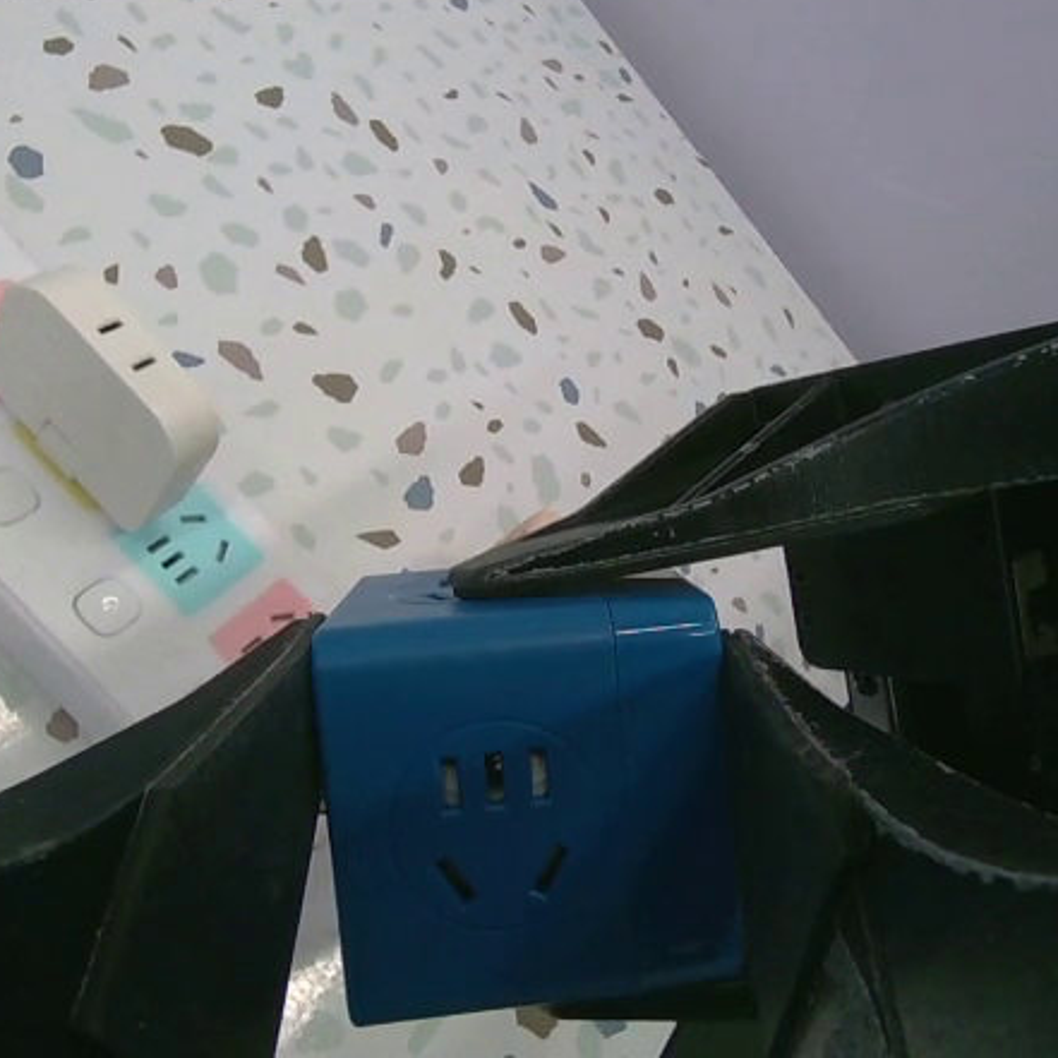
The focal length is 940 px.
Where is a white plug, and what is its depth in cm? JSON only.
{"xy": [77, 373], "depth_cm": 24.1}
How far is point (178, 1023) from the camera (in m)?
0.086
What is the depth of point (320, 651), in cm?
12.9
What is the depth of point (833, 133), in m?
0.681
